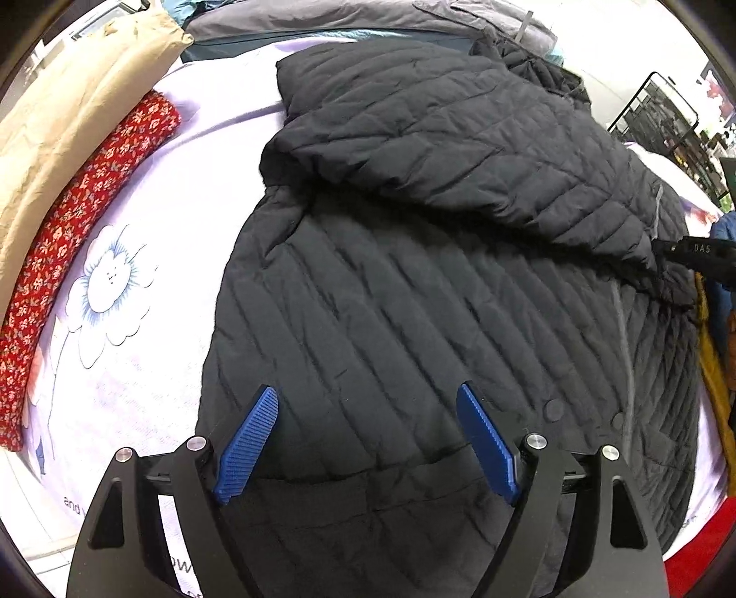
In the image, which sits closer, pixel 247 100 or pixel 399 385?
pixel 399 385

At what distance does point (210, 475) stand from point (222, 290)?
12.4 cm

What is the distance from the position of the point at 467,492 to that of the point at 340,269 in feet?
0.48

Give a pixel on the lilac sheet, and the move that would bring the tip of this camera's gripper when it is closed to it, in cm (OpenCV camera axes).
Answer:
(151, 258), offset (-17.7, -7.7, 5.0)

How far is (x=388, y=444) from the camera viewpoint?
0.441 feet

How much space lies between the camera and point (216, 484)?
6.1cm

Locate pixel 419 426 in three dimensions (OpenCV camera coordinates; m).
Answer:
(0.028, 0.061, 0.138)

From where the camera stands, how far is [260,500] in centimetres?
11.9

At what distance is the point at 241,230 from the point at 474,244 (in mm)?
157

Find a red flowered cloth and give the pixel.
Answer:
(83, 220)

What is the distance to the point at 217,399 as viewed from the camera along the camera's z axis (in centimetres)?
13.7

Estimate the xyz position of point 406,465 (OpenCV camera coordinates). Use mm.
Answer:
(20, 81, 131)

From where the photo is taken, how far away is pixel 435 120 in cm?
14.6

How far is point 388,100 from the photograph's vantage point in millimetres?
145

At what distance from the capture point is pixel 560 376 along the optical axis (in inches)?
5.67

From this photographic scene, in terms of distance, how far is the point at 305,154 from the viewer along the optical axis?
0.15m

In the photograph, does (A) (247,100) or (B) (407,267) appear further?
(A) (247,100)

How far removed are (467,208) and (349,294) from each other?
8.9 cm

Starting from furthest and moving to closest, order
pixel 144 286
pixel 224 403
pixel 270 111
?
pixel 270 111
pixel 144 286
pixel 224 403
